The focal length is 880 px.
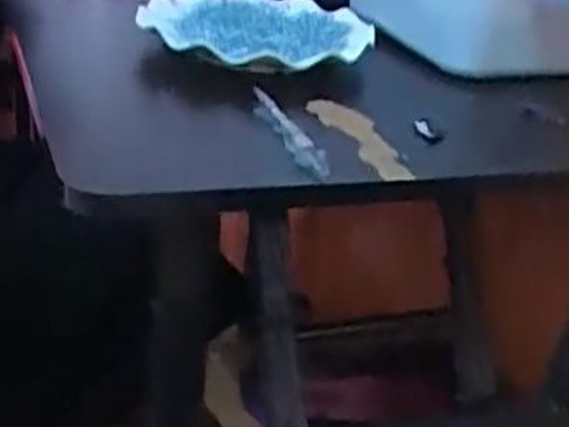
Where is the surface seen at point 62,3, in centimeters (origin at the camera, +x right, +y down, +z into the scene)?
(-24.0, -22.7, 95.5)

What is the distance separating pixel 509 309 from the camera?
2.411 ft

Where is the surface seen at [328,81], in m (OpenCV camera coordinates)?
(0.035, -0.104, 0.699)

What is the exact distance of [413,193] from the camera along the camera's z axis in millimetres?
553

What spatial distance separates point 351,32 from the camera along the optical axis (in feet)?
2.39

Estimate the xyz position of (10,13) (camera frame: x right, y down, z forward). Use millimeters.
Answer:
(-314, -229, 1013)

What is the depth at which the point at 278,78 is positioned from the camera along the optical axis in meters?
0.70

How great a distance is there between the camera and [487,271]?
71.0cm

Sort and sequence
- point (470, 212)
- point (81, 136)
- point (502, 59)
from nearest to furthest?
point (470, 212)
point (502, 59)
point (81, 136)

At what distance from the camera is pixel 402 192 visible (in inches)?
21.54

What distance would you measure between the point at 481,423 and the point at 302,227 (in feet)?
0.89

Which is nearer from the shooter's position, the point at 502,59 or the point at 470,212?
the point at 470,212

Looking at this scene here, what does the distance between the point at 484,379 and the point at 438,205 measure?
0.20m

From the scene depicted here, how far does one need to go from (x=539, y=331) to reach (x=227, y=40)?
0.35 m

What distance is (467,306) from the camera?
0.74 m

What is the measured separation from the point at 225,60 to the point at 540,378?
0.39 metres

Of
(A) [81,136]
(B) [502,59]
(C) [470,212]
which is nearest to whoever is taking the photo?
(C) [470,212]

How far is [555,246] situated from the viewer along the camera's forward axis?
2.252 feet

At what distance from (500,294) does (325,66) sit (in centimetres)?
23.6

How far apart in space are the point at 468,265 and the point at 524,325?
0.08 metres

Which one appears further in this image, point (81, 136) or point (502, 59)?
point (81, 136)

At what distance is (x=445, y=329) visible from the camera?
76.6cm
